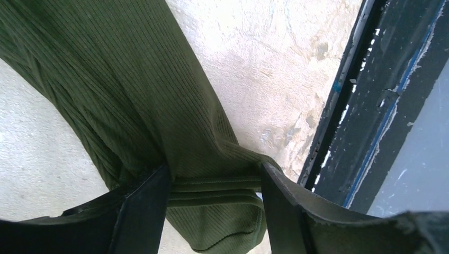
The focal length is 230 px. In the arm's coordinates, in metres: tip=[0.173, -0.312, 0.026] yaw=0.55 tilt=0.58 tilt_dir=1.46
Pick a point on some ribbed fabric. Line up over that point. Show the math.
Ribbed fabric: pixel (101, 54)
Where the gripper would land: (216, 165)
Gap right in the image ≈ -0.055 m
Gap up in the image ≈ 0.070 m
Image right, in the arm's axes = (cos(yaw), sin(yaw)) = (cos(0.55), sin(0.55)) = (0.853, 0.523)
Image up, in the arm's axes = (-sin(yaw), cos(yaw)) = (-0.523, 0.853)
Move = gap right × image right + gap up × image up = -0.055 × (0.853, 0.523) + 0.070 × (-0.523, 0.853) = (-0.084, 0.031) m
Goal = tip + move = (0.173, -0.312) + (-0.084, 0.031) = (0.089, -0.281) m
Length of the move = √((-0.084)² + 0.031²) = 0.090 m
Lined up to begin with (within 0.02 m)? 0.090 ≥ 0.02, so no
